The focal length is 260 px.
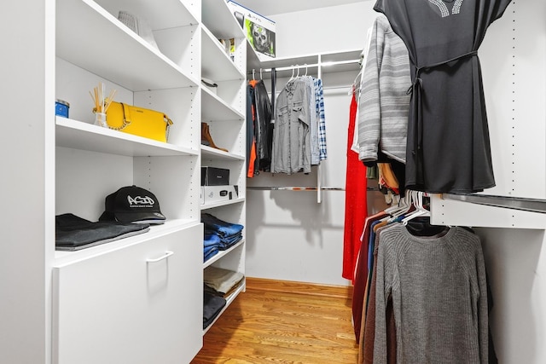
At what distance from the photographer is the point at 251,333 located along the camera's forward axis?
1.55 metres

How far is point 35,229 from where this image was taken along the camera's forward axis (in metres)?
0.54

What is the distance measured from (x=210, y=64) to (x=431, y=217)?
4.64 feet

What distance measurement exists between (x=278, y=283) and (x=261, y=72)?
1801 millimetres

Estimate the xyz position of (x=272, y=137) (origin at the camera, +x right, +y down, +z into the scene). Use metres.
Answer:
(0.00, -0.34, 1.99)

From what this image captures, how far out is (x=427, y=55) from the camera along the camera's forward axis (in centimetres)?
77

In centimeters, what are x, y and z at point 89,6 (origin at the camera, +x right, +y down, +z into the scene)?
(-46, -44, 65)

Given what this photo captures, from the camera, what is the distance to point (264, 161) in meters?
1.98

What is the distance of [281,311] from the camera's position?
1.82 metres

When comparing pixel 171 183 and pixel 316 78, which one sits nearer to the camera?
pixel 171 183

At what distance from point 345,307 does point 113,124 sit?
1.85 meters

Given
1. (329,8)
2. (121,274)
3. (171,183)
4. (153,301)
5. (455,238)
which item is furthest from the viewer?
(329,8)

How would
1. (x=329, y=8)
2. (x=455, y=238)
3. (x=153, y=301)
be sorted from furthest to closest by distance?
(x=329, y=8)
(x=455, y=238)
(x=153, y=301)

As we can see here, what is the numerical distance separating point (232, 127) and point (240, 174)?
1.08 ft

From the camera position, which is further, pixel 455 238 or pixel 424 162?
pixel 455 238

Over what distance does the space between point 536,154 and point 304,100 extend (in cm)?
133

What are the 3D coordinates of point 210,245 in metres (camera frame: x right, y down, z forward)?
(-0.33, 0.34, 1.34)

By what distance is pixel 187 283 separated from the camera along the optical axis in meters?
1.01

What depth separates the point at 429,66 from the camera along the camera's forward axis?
76cm

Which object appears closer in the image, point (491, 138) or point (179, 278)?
point (491, 138)

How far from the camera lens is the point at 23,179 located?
0.55 m

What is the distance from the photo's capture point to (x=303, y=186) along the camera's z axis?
2.20m

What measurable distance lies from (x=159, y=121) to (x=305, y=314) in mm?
1539
